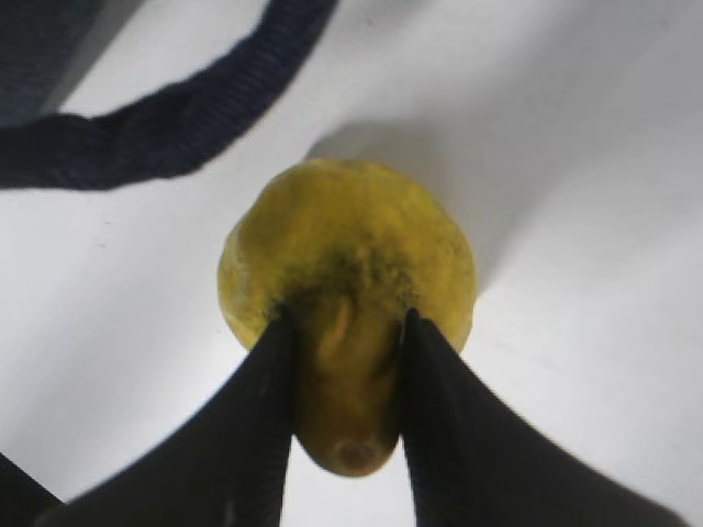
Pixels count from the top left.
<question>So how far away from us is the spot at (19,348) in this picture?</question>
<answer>The image puts the spot at (19,348) at a depth of 229 mm.</answer>
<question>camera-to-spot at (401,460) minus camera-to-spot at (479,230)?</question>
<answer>The distance from the camera to the spot at (401,460) exceeds that to the spot at (479,230) by 32 mm.</answer>
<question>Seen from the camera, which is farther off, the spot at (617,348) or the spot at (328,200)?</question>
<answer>Between the spot at (617,348) and the spot at (328,200), the more distant from the lens is the spot at (617,348).</answer>
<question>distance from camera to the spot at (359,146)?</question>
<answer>Looking through the camera, the spot at (359,146) is about 175 mm away.</answer>
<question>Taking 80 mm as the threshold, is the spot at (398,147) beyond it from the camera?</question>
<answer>Yes.</answer>
